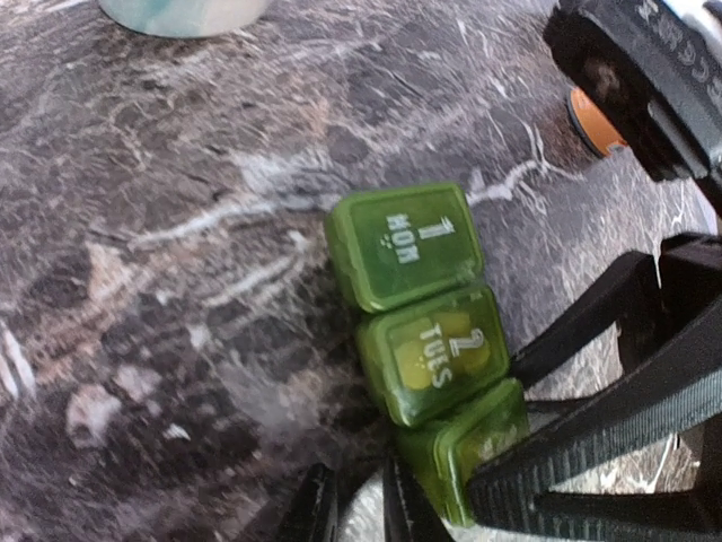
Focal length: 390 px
Determine whether point (639, 349) is positioned farther from the camera than point (84, 259). Write 1 for yes and 0 for no. -> 1
Compute the depth of point (120, 114) in camera coordinates. -> Roughly 0.095 metres.
From the camera, how far is point (583, 307)? -> Roughly 0.106 metres.
I want to know how far point (587, 35) is from the camera. -> Roughly 0.067 metres.
Give the 3D distance separating point (62, 448) and point (587, 35). -> Roughly 0.159 metres.
